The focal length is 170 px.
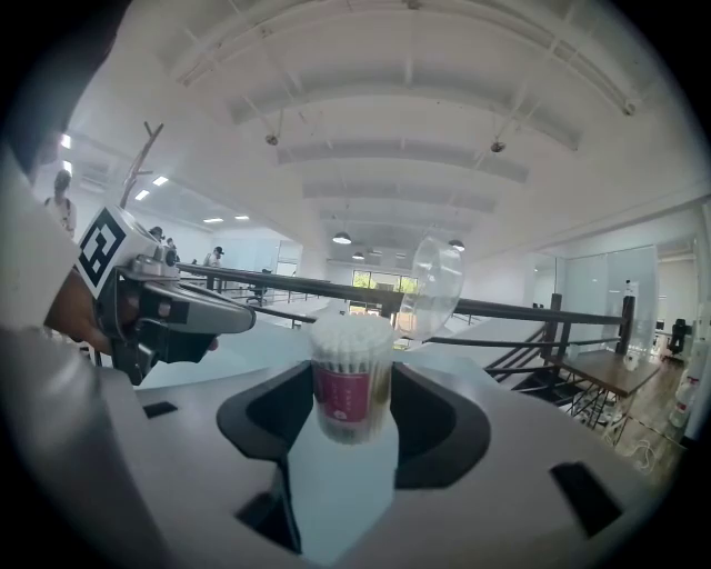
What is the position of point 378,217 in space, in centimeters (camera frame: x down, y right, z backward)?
(-206.1, 71.4, -518.2)

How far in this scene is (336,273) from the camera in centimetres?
693.7

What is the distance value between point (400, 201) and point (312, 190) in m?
2.57

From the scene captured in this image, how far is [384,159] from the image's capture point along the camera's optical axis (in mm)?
3140

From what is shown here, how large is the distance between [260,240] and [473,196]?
6919 millimetres

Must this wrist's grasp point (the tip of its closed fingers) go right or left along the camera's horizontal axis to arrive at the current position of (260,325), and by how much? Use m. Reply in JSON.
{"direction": "left", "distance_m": 0.512}

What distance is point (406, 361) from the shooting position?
64.0cm

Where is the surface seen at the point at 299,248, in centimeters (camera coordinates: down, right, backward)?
(-117.4, -202.7, -576.8)

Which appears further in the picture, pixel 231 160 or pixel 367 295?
pixel 231 160

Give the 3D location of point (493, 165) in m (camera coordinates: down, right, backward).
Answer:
(-2.286, 2.708, -2.338)

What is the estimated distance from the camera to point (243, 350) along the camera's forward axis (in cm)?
52.7

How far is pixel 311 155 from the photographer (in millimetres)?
3208

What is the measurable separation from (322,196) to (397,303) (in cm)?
484.2

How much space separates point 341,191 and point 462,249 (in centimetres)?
359.7

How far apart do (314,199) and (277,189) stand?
1.39 m

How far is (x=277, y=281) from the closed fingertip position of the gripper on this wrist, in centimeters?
102.5

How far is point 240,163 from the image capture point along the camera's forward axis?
8.466 ft

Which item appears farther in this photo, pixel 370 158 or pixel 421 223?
pixel 421 223

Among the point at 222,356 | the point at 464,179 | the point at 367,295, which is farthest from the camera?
the point at 464,179

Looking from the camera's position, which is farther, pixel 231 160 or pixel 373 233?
pixel 373 233

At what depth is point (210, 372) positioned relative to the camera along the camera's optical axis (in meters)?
0.35

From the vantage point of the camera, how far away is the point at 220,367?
1.281ft

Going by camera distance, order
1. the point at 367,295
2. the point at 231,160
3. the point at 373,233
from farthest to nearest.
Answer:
the point at 373,233 > the point at 231,160 > the point at 367,295

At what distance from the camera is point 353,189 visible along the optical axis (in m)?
4.29

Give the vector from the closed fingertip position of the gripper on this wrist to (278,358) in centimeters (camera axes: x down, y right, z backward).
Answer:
(22.2, -27.0, -42.9)

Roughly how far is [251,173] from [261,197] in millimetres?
622

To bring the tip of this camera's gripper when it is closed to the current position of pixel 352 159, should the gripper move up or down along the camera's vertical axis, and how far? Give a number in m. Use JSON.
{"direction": "up", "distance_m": 2.780}
